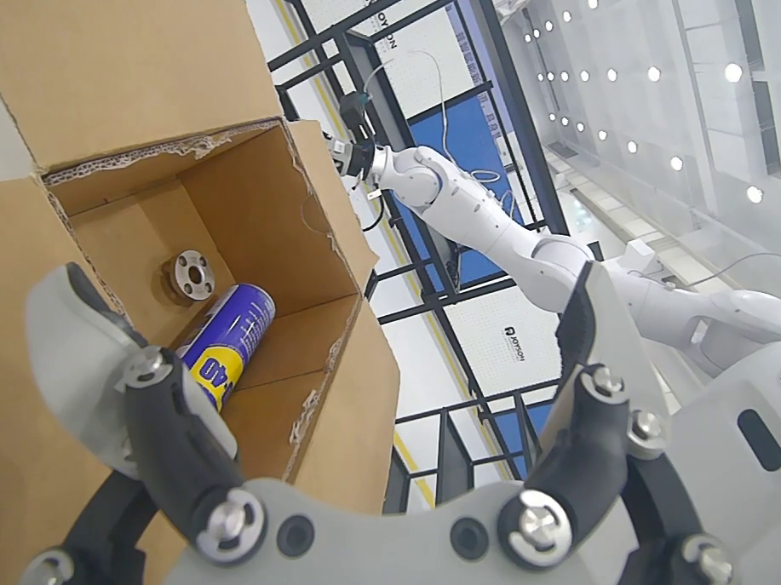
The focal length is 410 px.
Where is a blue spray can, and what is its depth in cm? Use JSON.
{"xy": [227, 345], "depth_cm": 38.3}
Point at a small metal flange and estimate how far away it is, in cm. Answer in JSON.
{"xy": [189, 275], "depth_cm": 43.7}
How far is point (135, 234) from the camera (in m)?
0.395
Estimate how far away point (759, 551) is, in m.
0.313
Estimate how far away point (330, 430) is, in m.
0.324
